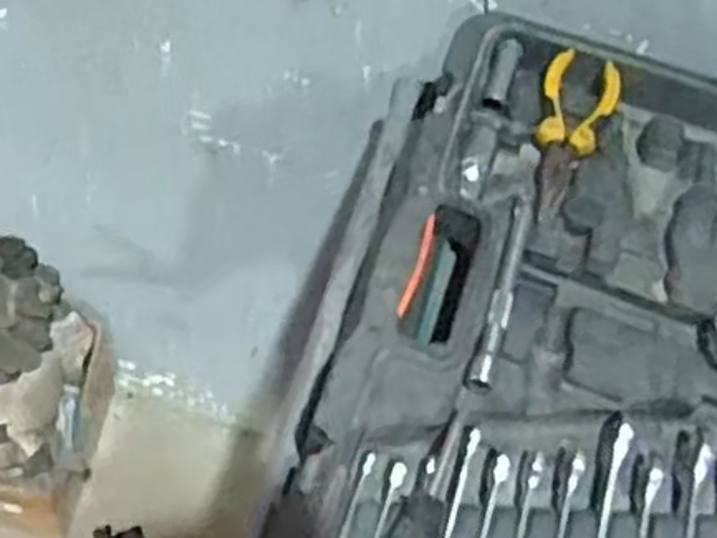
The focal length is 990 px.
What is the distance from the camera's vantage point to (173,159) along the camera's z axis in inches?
42.91

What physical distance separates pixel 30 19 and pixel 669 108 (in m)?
0.586

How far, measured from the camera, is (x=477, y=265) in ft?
2.144

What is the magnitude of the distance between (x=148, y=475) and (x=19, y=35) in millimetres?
830

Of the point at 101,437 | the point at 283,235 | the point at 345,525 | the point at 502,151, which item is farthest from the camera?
the point at 101,437

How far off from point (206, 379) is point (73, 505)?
0.279 m

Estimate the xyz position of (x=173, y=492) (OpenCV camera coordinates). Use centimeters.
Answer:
(-29.7, 35.7, 158.0)

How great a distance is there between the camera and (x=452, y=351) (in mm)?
622

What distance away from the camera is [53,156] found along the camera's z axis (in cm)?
113.4

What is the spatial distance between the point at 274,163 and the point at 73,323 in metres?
0.470

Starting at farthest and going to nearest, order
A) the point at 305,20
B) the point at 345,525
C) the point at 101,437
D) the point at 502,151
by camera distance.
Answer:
the point at 101,437
the point at 305,20
the point at 502,151
the point at 345,525

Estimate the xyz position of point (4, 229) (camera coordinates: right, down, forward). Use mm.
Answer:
(-478, -53, 1290)

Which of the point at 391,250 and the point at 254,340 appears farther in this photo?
the point at 254,340

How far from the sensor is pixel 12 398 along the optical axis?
1.244m

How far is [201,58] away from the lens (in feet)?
3.100

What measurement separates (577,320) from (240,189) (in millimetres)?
542

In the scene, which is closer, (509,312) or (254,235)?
(509,312)

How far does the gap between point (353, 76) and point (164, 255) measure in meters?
0.459

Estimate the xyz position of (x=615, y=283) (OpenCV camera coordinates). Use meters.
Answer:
(0.162, 0.009, 0.679)

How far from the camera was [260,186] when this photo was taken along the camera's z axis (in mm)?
1097

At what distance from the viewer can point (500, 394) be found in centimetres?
61.2

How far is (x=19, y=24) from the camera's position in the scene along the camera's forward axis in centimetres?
95.2

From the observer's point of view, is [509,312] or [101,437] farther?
[101,437]
